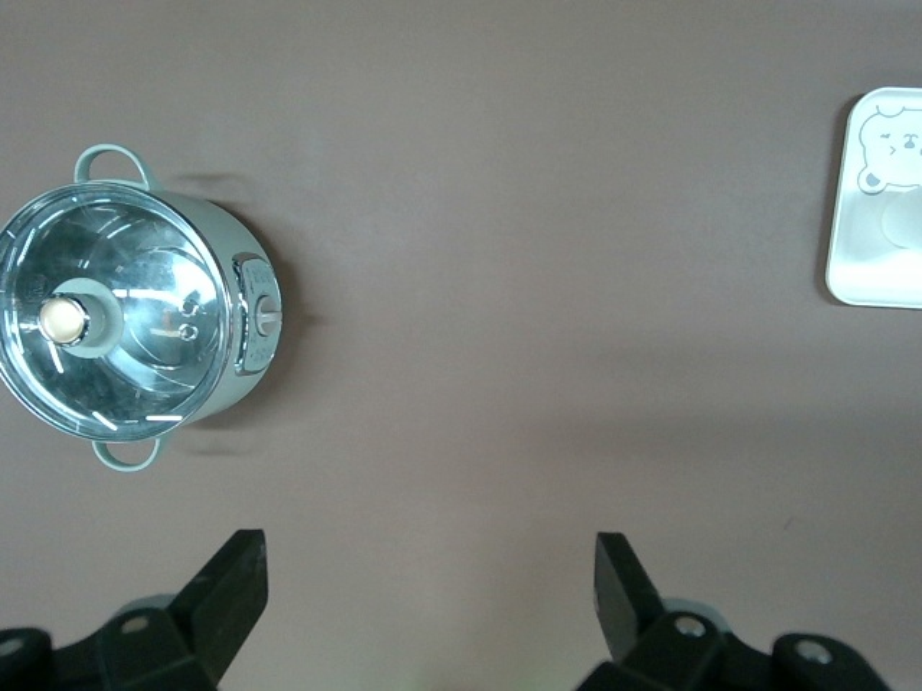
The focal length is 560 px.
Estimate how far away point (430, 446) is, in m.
0.65
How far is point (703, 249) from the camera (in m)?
0.60
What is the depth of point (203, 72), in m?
0.61
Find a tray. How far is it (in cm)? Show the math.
Pixel: (866, 274)
Edge pixels: (873, 91), (873, 305)
Span in pixels = 305 − 91 = 214 px
Physical span ≈ 21.9 cm
Distance from the camera = focal length × physical span ÷ span in pixels = 560 × 21.9 ÷ 214 = 57.3 cm
